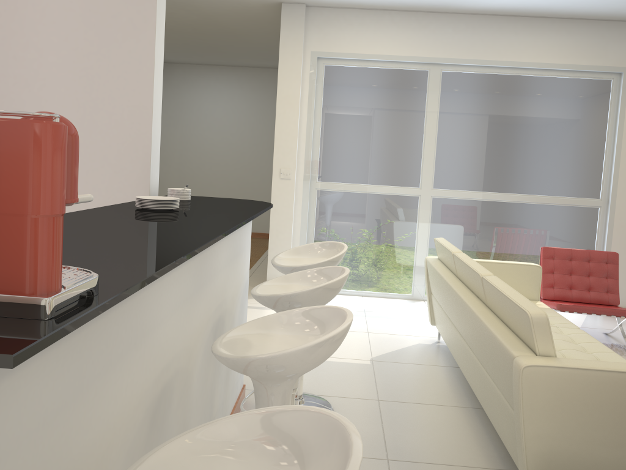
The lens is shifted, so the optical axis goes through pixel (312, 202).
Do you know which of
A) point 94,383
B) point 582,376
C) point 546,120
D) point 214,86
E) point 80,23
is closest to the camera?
point 94,383

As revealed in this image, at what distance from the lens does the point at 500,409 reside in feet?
8.62

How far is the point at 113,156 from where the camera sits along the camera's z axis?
3262 millimetres

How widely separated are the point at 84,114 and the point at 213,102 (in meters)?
7.07

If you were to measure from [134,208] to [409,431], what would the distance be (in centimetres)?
195

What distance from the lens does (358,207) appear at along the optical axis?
6.13 metres

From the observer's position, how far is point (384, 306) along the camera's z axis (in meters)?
5.80

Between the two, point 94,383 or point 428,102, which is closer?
point 94,383

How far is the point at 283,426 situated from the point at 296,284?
4.92ft

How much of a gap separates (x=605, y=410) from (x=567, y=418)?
15 cm

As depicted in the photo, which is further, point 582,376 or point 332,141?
point 332,141

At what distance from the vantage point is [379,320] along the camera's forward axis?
5258 mm

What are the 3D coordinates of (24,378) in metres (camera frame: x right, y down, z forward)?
(-0.49, 0.30, 0.93)

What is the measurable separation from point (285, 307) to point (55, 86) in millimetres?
2065

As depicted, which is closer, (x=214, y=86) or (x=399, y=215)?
(x=399, y=215)

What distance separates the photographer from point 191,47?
8.62 metres

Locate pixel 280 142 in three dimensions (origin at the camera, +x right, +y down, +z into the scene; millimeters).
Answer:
(-354, -669, 5968)

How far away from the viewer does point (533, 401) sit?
216cm

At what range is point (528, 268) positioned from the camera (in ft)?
15.0

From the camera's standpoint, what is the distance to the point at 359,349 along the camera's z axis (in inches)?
173

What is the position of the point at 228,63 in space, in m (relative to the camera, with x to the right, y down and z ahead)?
(-1.53, -2.54, 9.87)

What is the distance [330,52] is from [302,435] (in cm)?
533

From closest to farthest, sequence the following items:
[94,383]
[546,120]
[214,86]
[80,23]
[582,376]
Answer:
[94,383], [582,376], [80,23], [546,120], [214,86]
